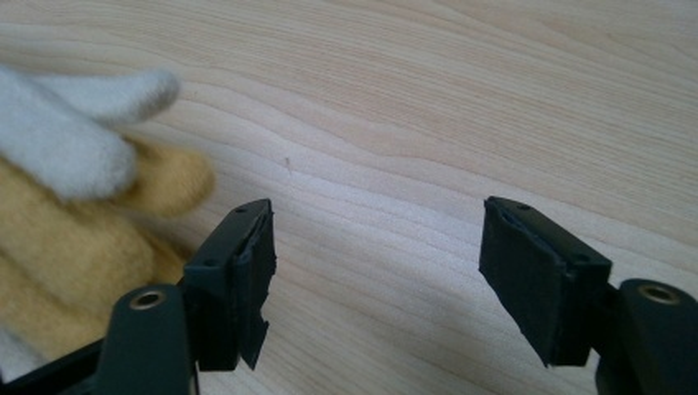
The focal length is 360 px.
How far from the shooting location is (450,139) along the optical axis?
160 millimetres

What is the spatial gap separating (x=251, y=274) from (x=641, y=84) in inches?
7.57

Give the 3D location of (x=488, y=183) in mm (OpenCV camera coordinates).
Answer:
(58, -6, 147)

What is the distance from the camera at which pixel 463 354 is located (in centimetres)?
11.7

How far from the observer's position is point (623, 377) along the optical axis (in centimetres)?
6.0

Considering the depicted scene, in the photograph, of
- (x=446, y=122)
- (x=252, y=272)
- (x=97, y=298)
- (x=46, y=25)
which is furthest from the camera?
(x=46, y=25)

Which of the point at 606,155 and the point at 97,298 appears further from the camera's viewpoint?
the point at 606,155

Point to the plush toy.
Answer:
[74,198]

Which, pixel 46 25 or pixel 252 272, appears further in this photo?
pixel 46 25

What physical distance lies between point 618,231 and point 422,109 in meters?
0.09

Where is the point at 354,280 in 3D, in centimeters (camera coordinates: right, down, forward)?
(0.3, 3.1, 13.3)

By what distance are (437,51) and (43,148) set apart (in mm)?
172

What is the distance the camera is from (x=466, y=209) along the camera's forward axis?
143 mm

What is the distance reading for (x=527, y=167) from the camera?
0.15 meters

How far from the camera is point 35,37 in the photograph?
241mm

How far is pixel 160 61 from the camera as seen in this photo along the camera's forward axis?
0.21 m

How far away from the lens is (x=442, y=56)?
0.19 m

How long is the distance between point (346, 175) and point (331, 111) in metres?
0.04
